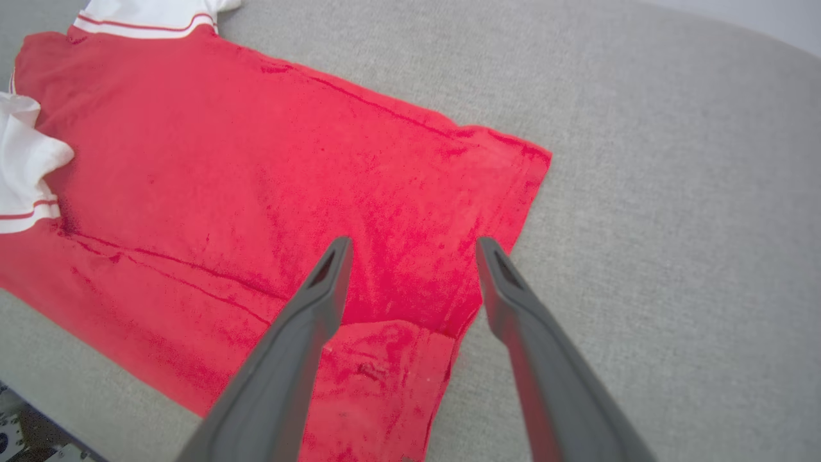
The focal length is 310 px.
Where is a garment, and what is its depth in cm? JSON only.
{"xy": [249, 159], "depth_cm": 22.0}
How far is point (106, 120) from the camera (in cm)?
24.4
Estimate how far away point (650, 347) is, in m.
0.171
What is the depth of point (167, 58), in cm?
26.5
